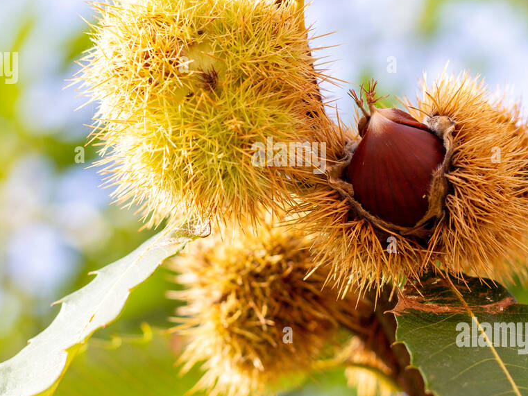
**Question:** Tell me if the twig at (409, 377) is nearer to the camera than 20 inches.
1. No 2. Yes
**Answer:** 2. Yes

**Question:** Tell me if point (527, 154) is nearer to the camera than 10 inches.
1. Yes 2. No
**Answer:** 1. Yes

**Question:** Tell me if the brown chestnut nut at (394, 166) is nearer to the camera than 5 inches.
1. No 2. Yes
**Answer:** 1. No

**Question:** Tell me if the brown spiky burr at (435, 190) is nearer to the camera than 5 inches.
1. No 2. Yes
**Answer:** 1. No

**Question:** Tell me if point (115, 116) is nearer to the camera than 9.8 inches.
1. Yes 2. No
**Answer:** 1. Yes

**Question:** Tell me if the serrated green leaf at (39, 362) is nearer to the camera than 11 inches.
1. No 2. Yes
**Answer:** 2. Yes

